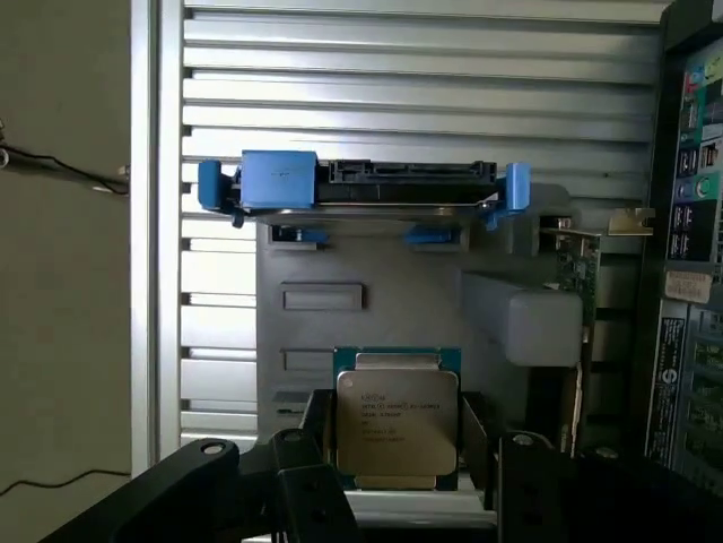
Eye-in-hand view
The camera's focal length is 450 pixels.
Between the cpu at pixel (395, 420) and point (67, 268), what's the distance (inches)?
51.6 inches.

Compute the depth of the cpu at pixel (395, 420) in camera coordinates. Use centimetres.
13.8 centimetres.

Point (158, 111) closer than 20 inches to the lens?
Yes.

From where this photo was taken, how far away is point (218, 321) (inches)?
12.7 inches.

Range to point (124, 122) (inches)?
45.0 inches.

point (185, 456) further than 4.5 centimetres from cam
Yes.

